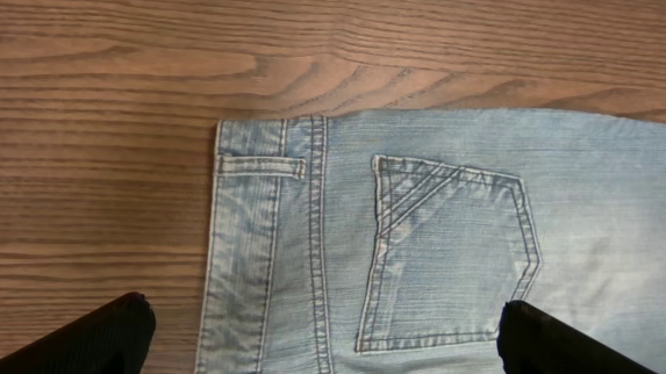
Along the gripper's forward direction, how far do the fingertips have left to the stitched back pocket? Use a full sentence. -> To be level with the stitched back pocket, the gripper must still advance 0.142 metres.
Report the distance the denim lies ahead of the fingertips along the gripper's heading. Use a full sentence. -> The denim lies ahead of the gripper tips, along the gripper axis, by 0.150 metres.
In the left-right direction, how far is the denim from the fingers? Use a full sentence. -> For the fingers to line up with the denim, the hand should shift 0.053 metres to the right.
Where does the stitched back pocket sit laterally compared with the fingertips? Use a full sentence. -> The horizontal offset in the image from the tool tip to the stitched back pocket is 0.092 metres to the right.
